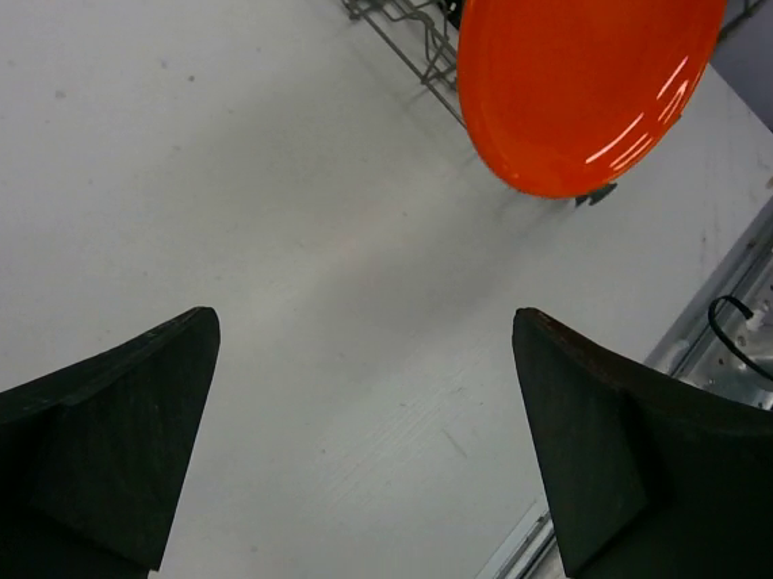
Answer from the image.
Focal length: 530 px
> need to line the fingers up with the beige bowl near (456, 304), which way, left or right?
Not found
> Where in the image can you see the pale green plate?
Not in frame
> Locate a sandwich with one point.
Sandwich not found
